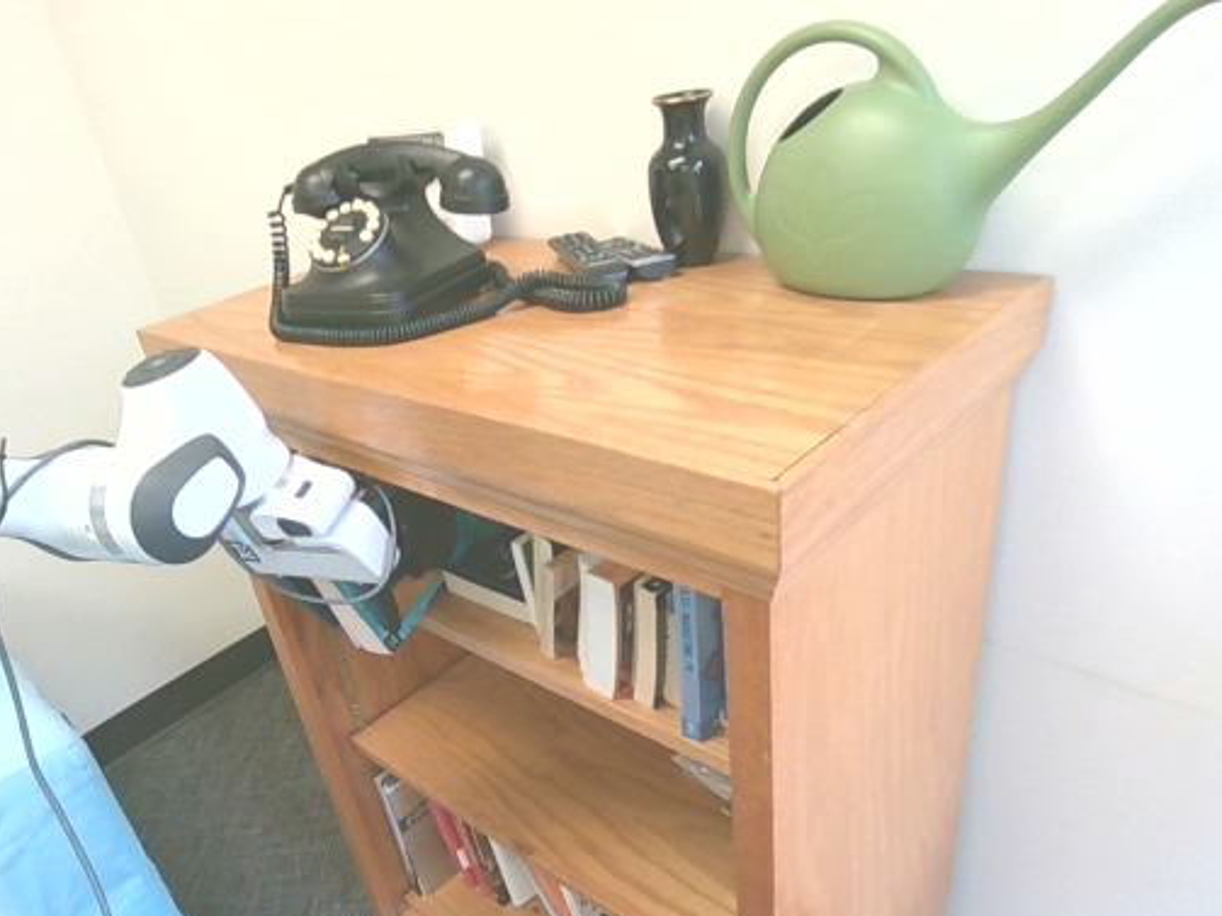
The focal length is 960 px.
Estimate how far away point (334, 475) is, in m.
0.845
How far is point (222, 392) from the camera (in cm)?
76.9
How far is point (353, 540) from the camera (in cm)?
83.7
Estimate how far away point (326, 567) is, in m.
0.892
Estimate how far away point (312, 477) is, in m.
0.845
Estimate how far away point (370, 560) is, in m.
0.850
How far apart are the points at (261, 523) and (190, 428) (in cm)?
11.1
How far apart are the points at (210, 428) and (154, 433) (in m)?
0.044
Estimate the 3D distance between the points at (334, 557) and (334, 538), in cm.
4.5
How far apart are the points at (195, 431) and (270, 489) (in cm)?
9.0
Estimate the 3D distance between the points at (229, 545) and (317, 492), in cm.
15.8
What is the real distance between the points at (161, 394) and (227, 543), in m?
0.224
